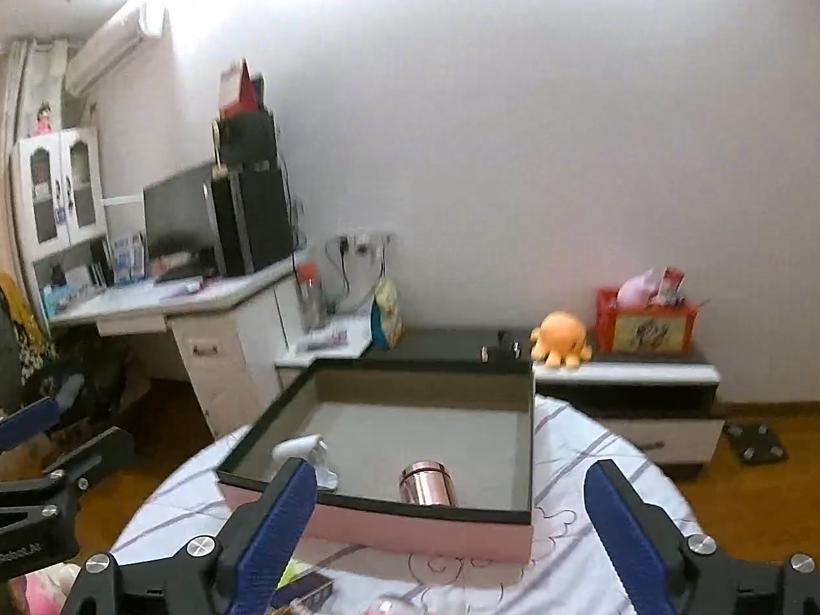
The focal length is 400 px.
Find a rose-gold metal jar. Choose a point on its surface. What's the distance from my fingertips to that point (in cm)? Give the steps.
Where the fingertips would meet: at (450, 469), depth ≈ 12.9 cm
Rose-gold metal jar: at (424, 484), depth ≈ 30.5 cm
Ahead = object depth - fingertip depth = 30.5 - 12.9 = 17.6 cm
Right of the fingertips ≈ -1.9 cm
Down from the fingertips ≈ 6.2 cm
Total distance = √(ahead² + right² + down²) = √(17.6² + (-1.9)² + 6.2²) = 18.8 cm
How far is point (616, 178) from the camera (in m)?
1.173
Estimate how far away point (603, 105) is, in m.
1.071
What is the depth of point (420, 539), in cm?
28.2
